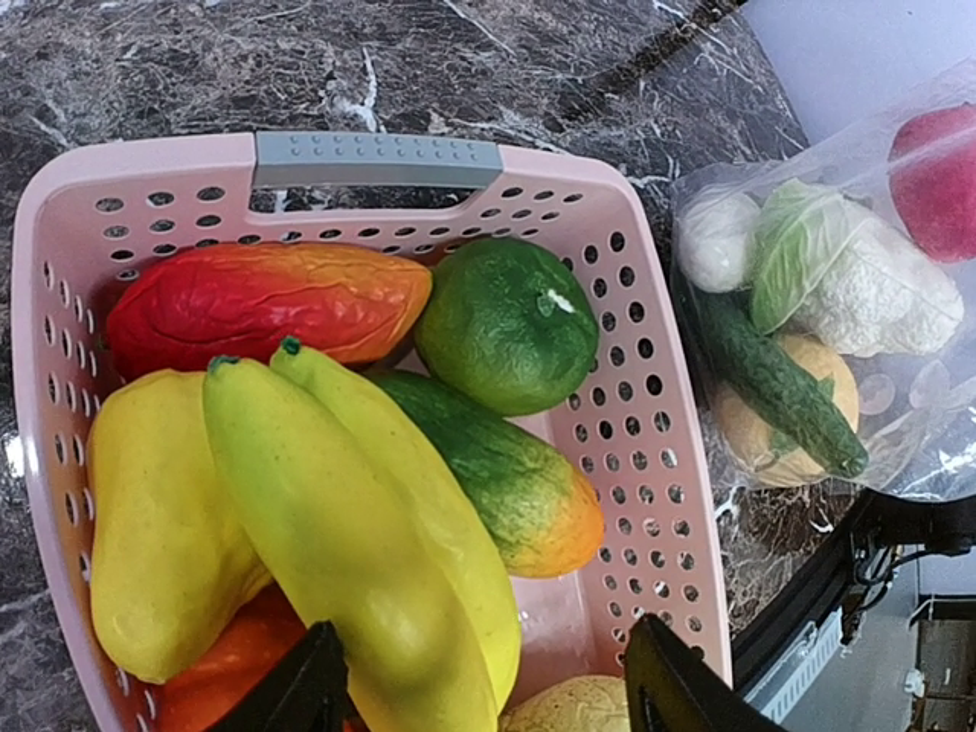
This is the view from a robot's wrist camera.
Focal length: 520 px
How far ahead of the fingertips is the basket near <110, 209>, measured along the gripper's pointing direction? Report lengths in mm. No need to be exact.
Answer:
59 millimeters
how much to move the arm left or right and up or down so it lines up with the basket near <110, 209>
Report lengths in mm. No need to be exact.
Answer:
left 102 millimeters, up 80 millimeters
